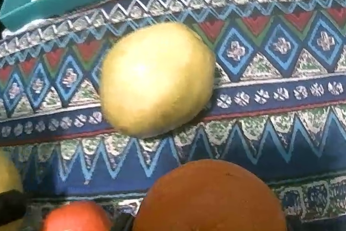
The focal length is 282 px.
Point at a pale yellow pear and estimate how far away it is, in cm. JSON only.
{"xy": [155, 78], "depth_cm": 15.3}
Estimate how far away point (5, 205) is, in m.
0.131
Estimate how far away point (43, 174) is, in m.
0.203
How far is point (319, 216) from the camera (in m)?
0.165
